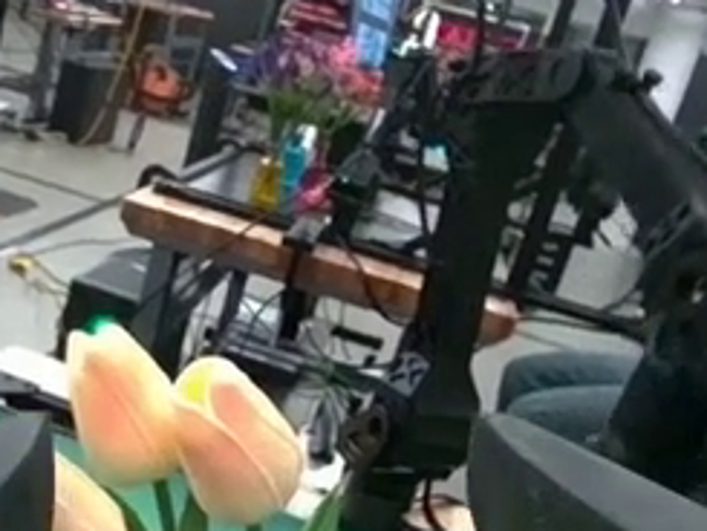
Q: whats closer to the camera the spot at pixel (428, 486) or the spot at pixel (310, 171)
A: Looks like the spot at pixel (428, 486).
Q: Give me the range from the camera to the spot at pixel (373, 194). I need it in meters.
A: 1.99 metres from the camera.
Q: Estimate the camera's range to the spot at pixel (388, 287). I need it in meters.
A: About 1.76 metres.
